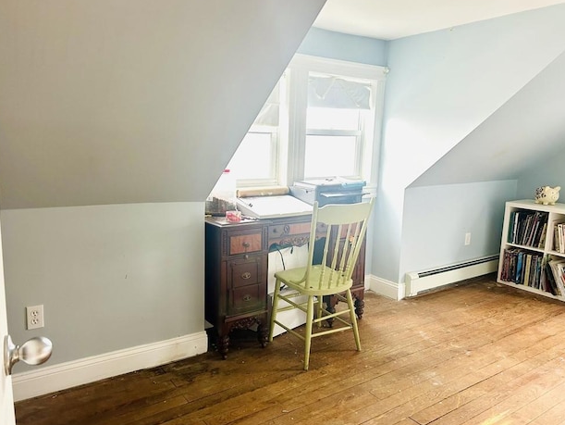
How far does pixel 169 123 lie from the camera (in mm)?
1946

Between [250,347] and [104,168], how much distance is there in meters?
1.37

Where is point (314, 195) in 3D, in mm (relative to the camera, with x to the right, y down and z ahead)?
(214, -110, 3002)

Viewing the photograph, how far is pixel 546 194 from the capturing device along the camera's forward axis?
393 cm

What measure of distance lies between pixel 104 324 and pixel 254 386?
0.84m

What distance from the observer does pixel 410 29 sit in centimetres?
315

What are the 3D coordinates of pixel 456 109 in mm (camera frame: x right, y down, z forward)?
(1191, -703, 3109)

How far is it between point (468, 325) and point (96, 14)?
2.93m

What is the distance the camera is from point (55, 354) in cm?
226

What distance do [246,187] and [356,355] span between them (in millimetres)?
1300

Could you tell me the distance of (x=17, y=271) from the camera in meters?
2.11

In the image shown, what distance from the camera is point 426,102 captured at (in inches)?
130

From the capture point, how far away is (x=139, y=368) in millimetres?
2473

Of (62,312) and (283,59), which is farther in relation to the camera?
(62,312)

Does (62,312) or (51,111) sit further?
(62,312)

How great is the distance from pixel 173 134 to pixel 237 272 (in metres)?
0.92

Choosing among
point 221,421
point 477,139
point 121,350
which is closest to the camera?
point 221,421

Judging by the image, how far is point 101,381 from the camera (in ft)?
7.74

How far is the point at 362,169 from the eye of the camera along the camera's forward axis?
146 inches

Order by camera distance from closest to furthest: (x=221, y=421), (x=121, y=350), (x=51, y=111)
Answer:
1. (x=51, y=111)
2. (x=221, y=421)
3. (x=121, y=350)

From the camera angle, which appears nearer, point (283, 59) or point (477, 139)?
point (283, 59)

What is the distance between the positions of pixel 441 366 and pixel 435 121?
1671 millimetres

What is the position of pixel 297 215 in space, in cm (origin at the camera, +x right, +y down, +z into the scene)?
(9, 2, 278)
